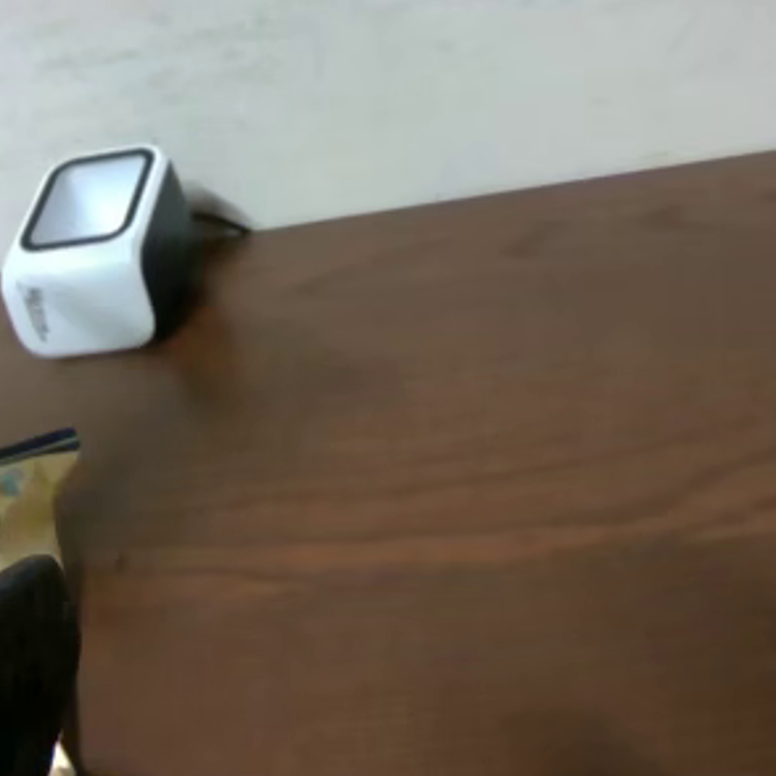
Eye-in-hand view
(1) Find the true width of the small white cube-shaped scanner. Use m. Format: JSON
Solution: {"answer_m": 0.115}
